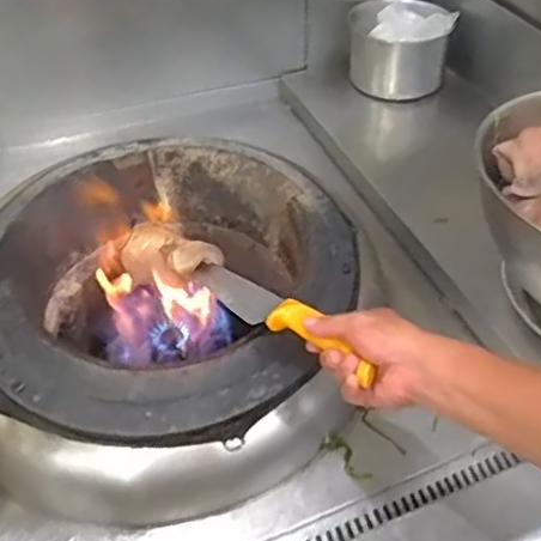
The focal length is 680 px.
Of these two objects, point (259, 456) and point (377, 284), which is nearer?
point (259, 456)

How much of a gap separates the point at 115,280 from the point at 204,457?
0.301m

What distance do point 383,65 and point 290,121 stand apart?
236 mm

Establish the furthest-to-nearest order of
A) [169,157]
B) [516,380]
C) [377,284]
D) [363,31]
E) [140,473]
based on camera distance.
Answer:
1. [363,31]
2. [169,157]
3. [377,284]
4. [140,473]
5. [516,380]

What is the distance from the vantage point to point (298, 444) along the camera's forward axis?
2.557 feet

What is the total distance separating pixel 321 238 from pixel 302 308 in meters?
0.183

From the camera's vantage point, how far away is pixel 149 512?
754 mm

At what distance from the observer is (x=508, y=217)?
655 mm

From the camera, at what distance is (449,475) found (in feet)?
2.425

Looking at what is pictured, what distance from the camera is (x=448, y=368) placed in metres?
0.568

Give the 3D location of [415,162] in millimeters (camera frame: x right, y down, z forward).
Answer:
(267, -199, 1214)

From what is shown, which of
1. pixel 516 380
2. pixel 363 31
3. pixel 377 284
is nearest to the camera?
pixel 516 380

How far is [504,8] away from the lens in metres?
1.084

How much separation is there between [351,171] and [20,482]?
2.170ft

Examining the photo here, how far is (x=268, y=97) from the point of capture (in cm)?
131.6

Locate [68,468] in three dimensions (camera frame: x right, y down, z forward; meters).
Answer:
(-0.204, 0.198, 0.747)

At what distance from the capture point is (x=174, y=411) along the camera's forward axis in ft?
2.327

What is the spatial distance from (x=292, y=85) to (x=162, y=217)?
0.509 meters

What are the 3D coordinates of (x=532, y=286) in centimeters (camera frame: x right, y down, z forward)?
(27.4, 1.6, 70.4)

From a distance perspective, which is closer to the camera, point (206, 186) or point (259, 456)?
point (259, 456)

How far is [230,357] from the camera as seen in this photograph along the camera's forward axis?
28.64 inches

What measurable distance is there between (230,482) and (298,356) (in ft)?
0.510
